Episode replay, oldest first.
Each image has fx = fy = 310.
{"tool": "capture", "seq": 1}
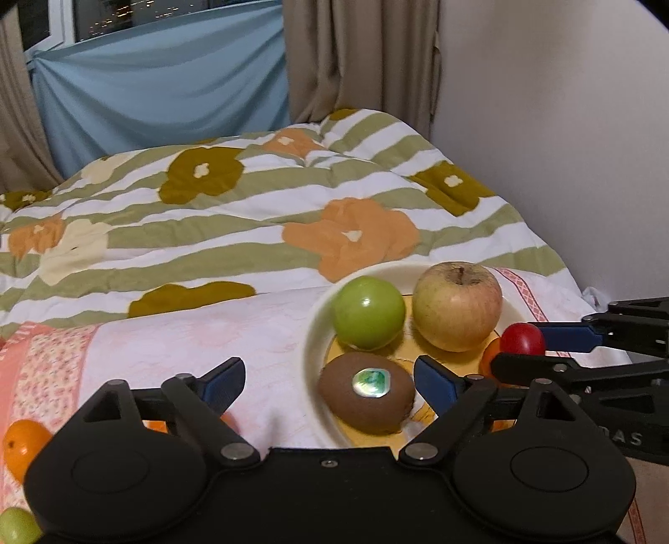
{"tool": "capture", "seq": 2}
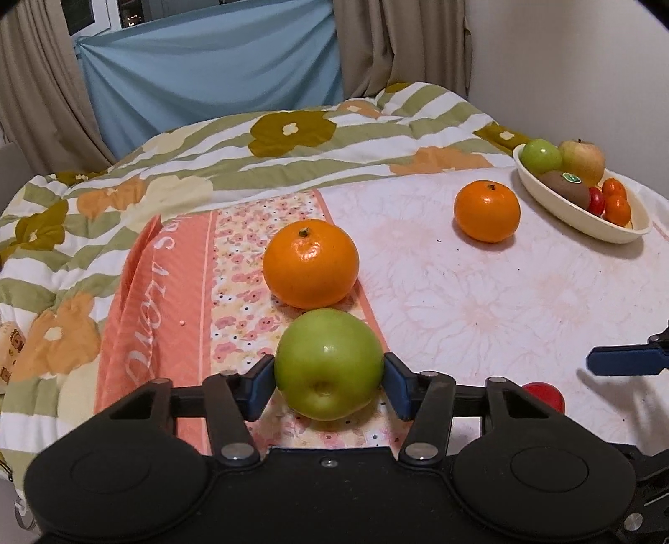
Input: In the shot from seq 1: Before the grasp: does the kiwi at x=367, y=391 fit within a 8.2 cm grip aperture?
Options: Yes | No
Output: Yes
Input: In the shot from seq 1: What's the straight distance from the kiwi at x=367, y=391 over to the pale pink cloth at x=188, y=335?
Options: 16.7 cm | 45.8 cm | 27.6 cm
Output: 16.7 cm
